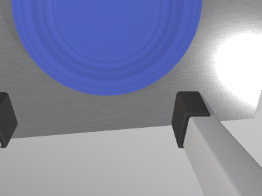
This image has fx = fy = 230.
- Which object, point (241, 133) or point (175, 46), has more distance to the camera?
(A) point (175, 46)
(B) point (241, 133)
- (B) point (241, 133)
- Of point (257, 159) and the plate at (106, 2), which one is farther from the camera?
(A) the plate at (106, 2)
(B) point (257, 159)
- (B) point (257, 159)
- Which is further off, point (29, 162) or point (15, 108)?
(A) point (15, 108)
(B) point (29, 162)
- (B) point (29, 162)
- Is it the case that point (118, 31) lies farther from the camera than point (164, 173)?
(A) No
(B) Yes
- (A) No
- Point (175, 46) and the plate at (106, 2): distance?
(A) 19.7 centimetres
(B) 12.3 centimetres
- (B) 12.3 centimetres
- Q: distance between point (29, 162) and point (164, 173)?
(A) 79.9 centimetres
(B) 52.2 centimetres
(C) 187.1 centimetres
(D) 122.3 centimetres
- (A) 79.9 centimetres
